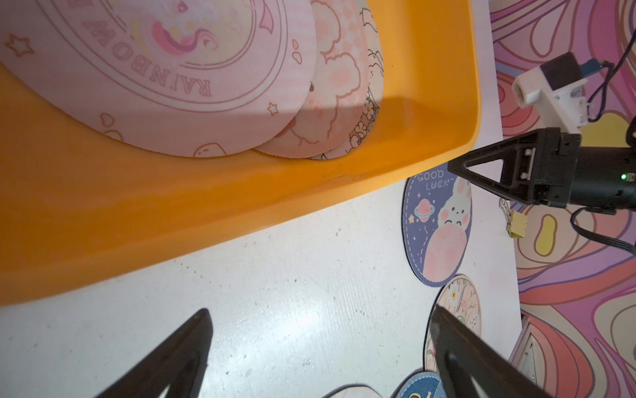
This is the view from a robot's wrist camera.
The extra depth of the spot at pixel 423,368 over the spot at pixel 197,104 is 15.0 centimeters.
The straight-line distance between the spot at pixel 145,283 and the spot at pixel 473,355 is 15.4 centimeters.
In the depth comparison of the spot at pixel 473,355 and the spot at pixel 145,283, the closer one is the spot at pixel 473,355.
